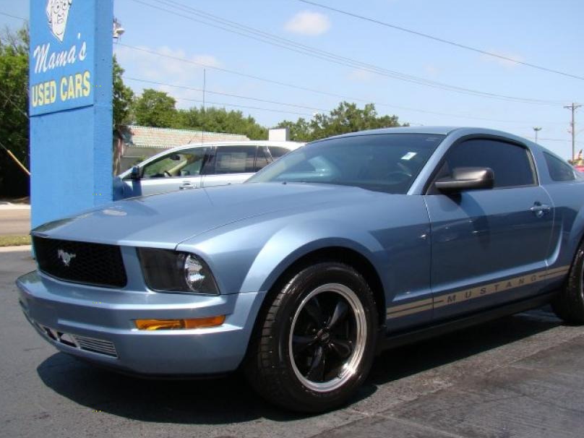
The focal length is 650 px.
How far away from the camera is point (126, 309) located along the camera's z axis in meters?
3.02

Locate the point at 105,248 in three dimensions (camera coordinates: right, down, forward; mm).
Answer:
(-912, 143, 3238)

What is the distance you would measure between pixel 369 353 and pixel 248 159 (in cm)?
818

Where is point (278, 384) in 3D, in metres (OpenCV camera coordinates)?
(-0.06, 0.79, 3.12)

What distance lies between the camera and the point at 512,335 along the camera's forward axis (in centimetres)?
515

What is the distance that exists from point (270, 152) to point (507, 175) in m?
7.13

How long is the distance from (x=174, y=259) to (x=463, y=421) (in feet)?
5.36

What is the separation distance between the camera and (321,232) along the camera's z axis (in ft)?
10.8

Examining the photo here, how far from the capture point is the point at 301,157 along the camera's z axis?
4915 millimetres

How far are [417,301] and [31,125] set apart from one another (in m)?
8.37

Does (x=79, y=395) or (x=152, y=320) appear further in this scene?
(x=79, y=395)

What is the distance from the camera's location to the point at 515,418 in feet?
10.8

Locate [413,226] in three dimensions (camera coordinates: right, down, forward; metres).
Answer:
(0.70, 0.04, 3.75)

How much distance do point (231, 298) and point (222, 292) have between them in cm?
5

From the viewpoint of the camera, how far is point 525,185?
15.8ft

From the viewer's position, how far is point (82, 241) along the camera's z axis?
3.32 m

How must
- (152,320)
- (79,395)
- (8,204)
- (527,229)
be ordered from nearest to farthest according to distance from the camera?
(152,320)
(79,395)
(527,229)
(8,204)

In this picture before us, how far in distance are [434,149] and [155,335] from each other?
2224 millimetres

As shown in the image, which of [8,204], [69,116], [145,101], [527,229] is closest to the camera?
[527,229]

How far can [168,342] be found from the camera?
2.98 metres

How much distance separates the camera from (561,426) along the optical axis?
317cm

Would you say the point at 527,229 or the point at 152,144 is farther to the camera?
the point at 152,144

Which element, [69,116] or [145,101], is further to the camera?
[145,101]
